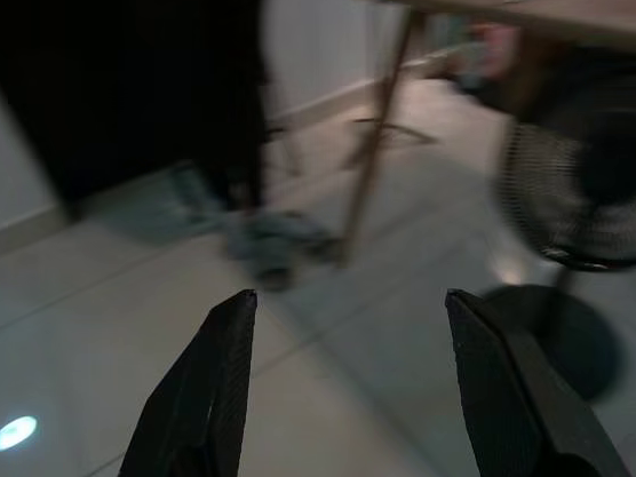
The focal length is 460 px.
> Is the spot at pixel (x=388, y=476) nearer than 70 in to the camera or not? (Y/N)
Y
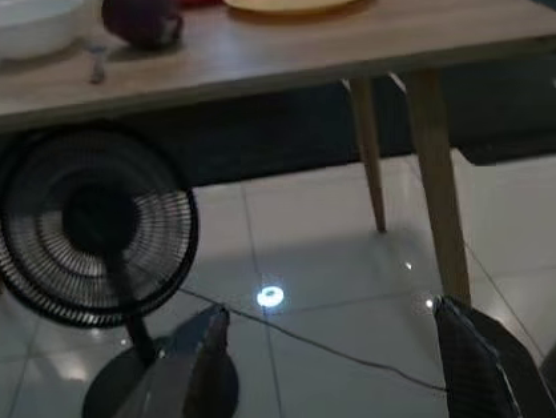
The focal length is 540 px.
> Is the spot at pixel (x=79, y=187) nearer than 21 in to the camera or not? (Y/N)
N
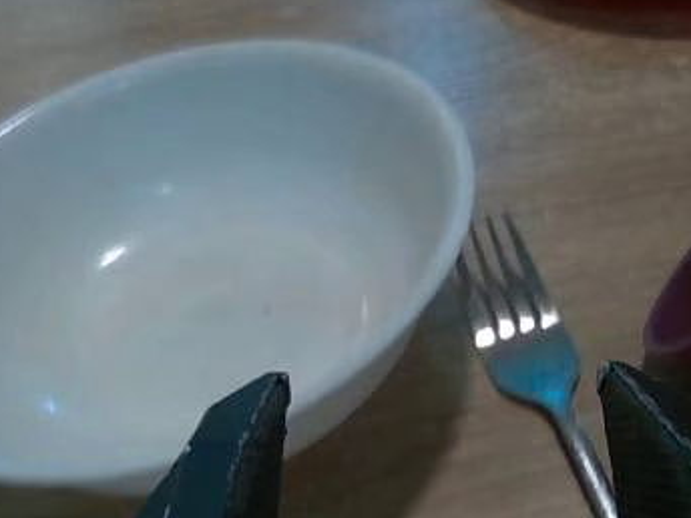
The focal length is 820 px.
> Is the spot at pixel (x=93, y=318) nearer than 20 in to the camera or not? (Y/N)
Y
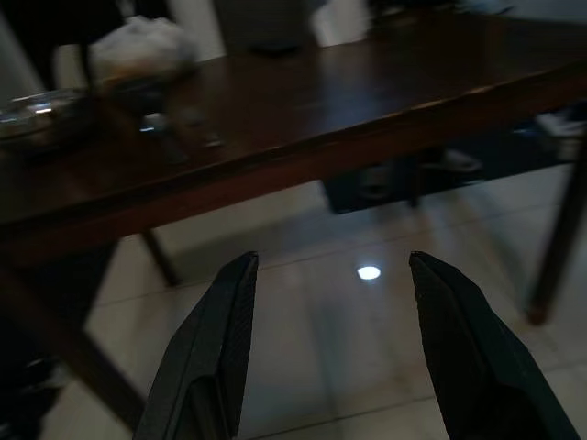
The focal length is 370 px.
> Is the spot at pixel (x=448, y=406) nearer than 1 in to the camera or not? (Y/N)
N
